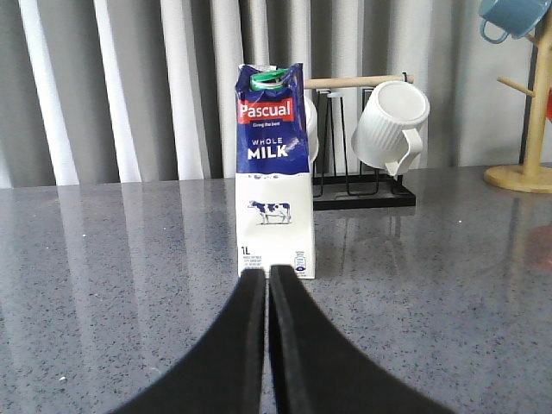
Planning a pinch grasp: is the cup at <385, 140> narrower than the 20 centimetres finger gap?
Yep
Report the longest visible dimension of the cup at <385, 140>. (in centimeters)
It comes to about 11.7 centimetres.
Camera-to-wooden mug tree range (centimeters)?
66.8 centimetres or so.
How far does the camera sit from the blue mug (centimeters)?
It's roughly 59.3 centimetres from the lens.
